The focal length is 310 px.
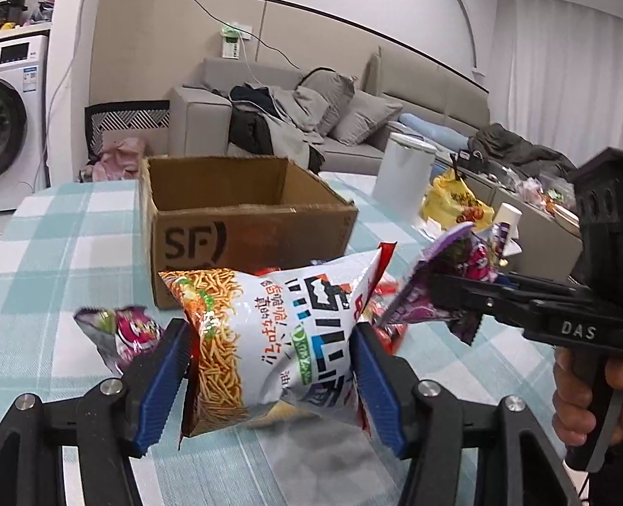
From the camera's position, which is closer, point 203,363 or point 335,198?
point 203,363

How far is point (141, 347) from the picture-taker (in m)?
0.192

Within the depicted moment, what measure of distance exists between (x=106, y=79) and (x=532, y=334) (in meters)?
2.305

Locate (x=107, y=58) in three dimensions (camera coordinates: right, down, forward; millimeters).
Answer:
(-1279, -1283, 1412)

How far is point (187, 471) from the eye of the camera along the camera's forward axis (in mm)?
171

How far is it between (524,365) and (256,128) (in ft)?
4.360

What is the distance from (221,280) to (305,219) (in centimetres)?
21.6

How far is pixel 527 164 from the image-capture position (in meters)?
1.962

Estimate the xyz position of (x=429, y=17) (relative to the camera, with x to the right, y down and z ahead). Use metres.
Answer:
(1.350, -2.439, 2.429)

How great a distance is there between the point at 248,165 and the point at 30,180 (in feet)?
4.751

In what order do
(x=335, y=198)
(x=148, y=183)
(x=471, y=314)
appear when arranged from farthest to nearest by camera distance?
(x=335, y=198) → (x=148, y=183) → (x=471, y=314)

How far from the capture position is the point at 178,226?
0.256 m

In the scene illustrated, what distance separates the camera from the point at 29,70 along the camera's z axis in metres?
0.778

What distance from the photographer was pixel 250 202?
18.30 inches

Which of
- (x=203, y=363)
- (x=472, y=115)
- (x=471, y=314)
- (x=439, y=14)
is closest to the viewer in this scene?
(x=203, y=363)

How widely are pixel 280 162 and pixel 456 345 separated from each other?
1.172 feet

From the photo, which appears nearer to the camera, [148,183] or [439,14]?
[148,183]

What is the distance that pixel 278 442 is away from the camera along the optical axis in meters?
0.210

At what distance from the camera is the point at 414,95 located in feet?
9.047

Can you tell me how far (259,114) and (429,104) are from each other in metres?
2.317

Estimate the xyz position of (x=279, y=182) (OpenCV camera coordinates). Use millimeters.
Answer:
(-49, -108, 473)

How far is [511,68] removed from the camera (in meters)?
2.856

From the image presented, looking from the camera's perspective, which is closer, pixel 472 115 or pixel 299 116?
pixel 299 116
